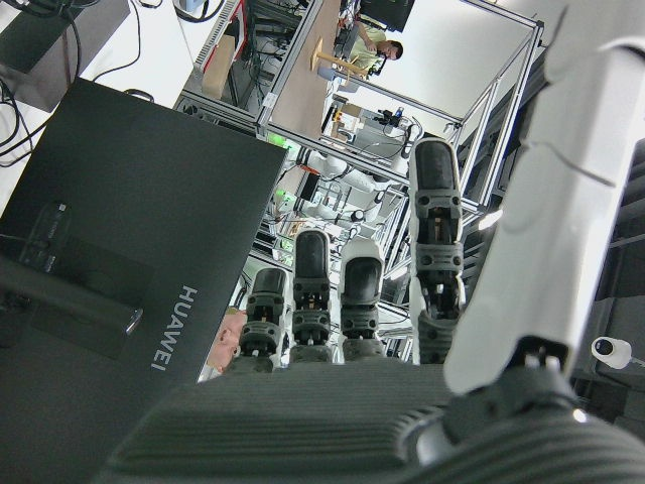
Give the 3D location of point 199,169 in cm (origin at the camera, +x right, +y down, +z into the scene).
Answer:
(-16.3, -9.9, 61.1)

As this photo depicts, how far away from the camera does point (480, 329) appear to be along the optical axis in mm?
83

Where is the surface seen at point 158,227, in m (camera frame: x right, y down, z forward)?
(-0.211, -0.023, 0.596)

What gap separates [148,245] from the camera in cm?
59.2

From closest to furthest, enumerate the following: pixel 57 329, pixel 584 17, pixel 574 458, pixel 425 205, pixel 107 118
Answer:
pixel 574 458, pixel 584 17, pixel 425 205, pixel 57 329, pixel 107 118

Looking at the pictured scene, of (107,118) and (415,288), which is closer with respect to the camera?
(415,288)

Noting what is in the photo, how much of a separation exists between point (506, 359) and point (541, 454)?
18 millimetres

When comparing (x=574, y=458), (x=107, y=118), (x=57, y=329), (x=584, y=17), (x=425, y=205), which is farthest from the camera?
(x=107, y=118)

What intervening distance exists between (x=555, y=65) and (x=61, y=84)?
73.8cm

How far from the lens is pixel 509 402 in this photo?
0.071 meters

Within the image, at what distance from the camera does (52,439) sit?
55.5 centimetres

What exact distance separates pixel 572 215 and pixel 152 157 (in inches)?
24.06

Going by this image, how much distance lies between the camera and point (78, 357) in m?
0.569

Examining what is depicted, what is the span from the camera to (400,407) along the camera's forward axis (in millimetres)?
86

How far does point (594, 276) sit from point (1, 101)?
2.514 ft

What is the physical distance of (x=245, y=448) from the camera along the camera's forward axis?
7.5 cm

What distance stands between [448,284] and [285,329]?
0.089m

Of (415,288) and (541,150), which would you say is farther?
(415,288)

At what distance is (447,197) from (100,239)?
1.750 feet

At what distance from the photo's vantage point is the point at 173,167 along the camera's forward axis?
0.611 meters

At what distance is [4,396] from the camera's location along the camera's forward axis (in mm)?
566

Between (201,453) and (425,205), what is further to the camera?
(425,205)

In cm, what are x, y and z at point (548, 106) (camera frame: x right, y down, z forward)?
(4.0, -2.5, 8.3)
